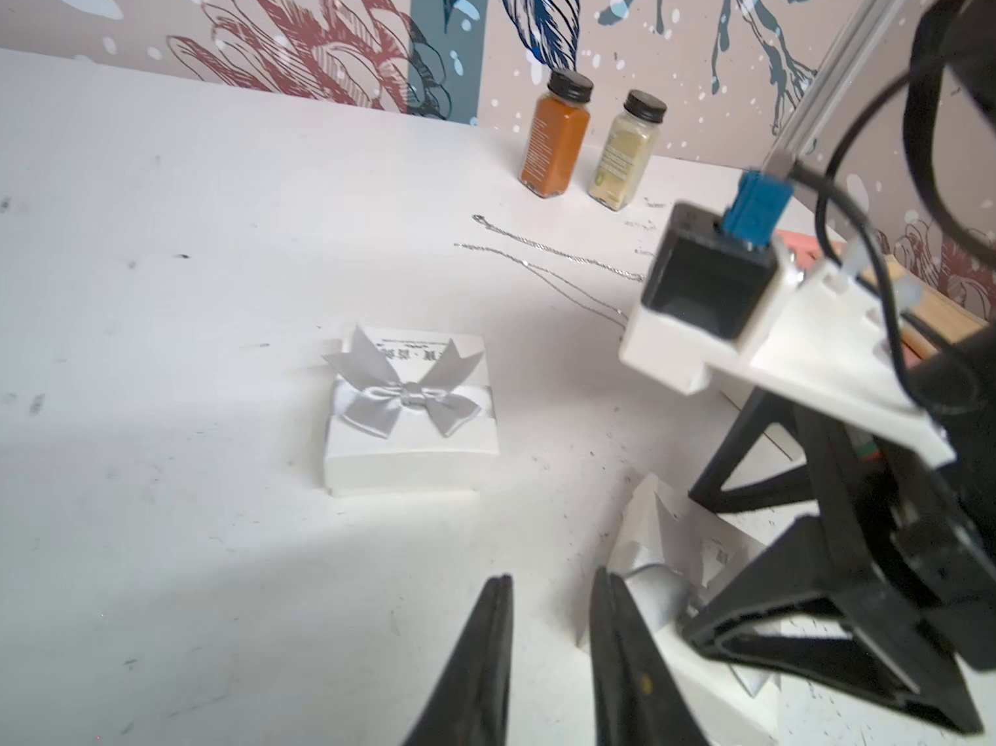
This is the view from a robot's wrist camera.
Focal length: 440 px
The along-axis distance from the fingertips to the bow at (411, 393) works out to 0.112 metres.
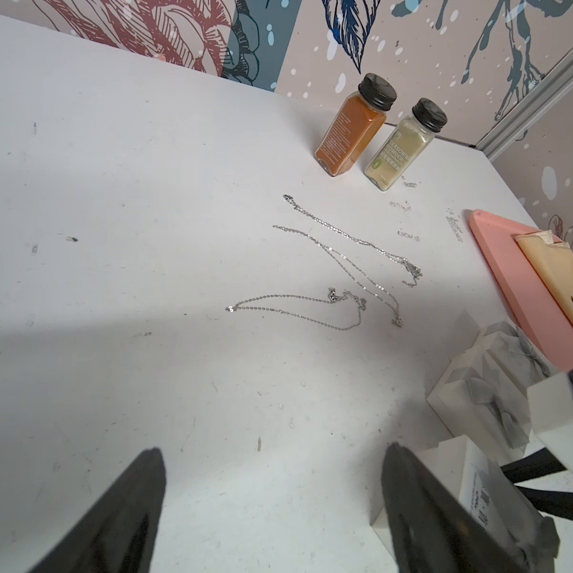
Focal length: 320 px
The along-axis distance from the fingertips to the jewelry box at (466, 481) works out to 0.063 metres.
